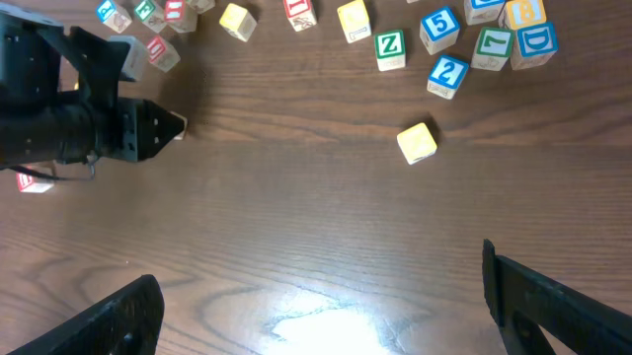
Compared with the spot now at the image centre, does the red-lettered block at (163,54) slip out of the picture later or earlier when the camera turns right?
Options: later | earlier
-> earlier
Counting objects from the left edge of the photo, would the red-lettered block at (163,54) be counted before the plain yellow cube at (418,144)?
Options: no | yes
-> yes
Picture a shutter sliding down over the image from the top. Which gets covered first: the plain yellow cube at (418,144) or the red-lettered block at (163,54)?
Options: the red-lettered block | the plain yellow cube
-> the red-lettered block
